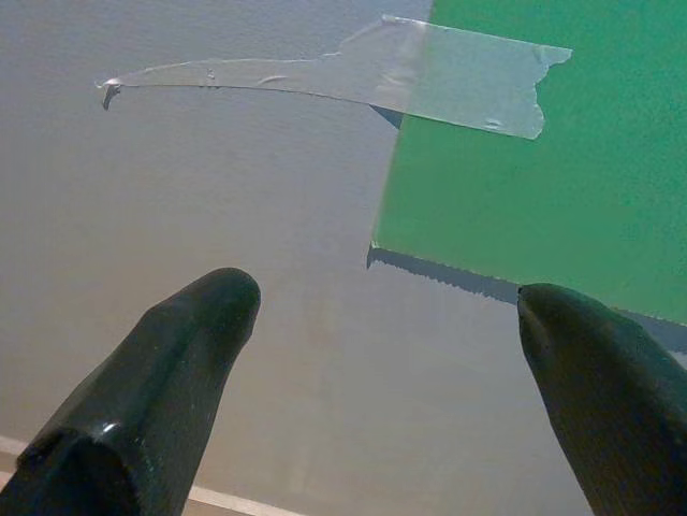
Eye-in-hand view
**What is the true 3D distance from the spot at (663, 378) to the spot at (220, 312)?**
7.1 cm.

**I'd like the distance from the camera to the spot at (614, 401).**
6.9 cm.

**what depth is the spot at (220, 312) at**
7.8 cm.

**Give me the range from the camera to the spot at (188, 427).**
7.2 cm.

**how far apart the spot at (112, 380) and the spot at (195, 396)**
1.6 cm.

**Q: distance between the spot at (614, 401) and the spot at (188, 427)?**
6.9 cm.

